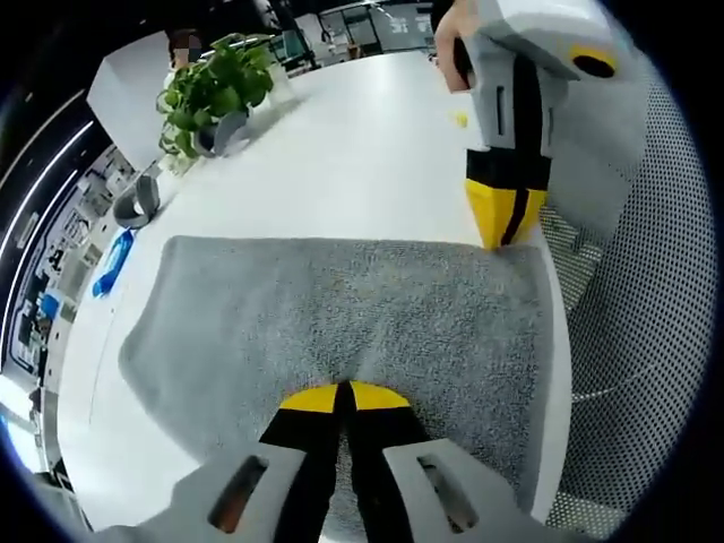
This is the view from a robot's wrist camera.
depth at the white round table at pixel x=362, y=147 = 264mm
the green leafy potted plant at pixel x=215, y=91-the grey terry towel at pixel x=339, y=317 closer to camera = the grey terry towel
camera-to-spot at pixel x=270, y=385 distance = 127mm
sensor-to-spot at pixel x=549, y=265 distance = 126mm
